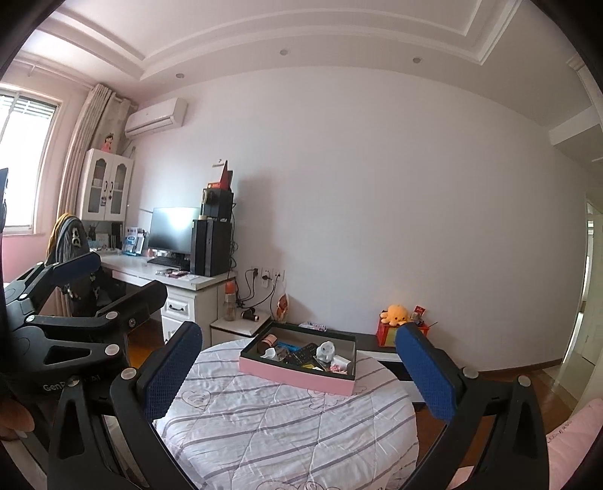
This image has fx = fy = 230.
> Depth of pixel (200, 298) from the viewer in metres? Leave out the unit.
1.28
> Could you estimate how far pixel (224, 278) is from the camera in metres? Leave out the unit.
1.55
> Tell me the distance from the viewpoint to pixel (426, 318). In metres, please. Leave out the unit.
1.50
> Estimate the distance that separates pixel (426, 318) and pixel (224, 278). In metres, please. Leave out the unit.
1.50
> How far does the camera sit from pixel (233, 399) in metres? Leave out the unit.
0.41
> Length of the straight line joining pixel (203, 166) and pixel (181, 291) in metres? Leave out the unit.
1.13
